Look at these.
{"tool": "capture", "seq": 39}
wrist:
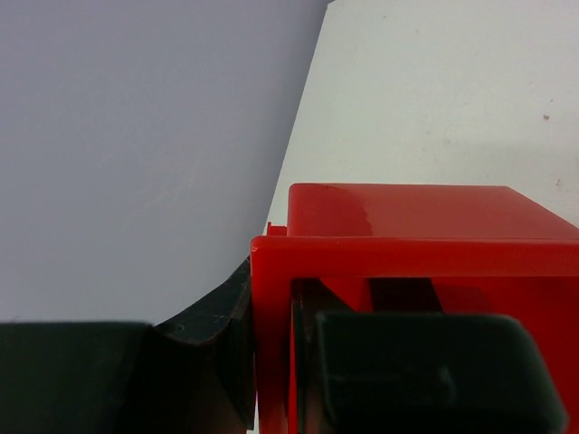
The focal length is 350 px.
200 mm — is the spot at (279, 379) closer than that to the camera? Yes
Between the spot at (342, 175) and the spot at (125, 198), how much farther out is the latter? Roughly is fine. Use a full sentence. In this image, the spot at (125, 198) is behind the spot at (342, 175) by roughly 90 mm.
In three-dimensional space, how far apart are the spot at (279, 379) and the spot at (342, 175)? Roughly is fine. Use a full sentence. distance from the spot at (279, 379) to the spot at (342, 175) is roughly 302 mm
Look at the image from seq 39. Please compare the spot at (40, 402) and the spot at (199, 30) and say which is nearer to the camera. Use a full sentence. Measured from the camera, the closer of the spot at (40, 402) and the spot at (199, 30) is the spot at (40, 402).
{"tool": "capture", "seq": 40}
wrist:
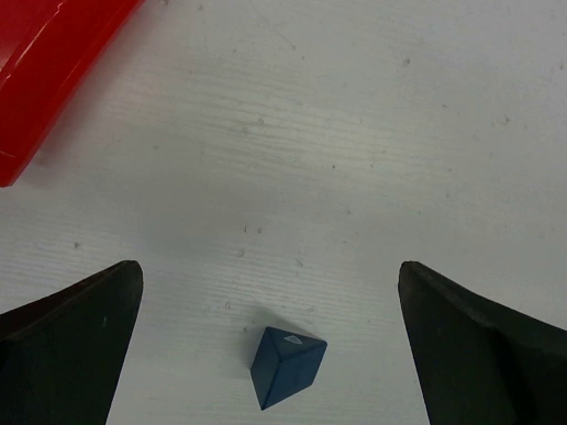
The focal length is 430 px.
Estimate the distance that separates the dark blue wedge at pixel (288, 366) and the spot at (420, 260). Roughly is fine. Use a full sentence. Measured in 3D, the distance from the dark blue wedge at pixel (288, 366) to the spot at (420, 260) is 105 mm.
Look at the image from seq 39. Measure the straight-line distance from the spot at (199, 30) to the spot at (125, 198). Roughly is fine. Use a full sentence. The segment joining the spot at (199, 30) and the spot at (125, 198) has a length of 239 mm.
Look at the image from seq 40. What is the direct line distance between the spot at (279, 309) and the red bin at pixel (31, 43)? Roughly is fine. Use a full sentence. The estimated distance from the red bin at pixel (31, 43) to the spot at (279, 309) is 174 mm.
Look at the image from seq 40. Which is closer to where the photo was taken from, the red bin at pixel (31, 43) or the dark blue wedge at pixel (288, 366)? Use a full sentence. Depth-wise, of the red bin at pixel (31, 43) and the dark blue wedge at pixel (288, 366), the nearer is the red bin.
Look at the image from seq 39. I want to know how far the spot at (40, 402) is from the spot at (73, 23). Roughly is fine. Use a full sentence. The direct distance between the spot at (40, 402) and the spot at (73, 23) works out to 491 mm.
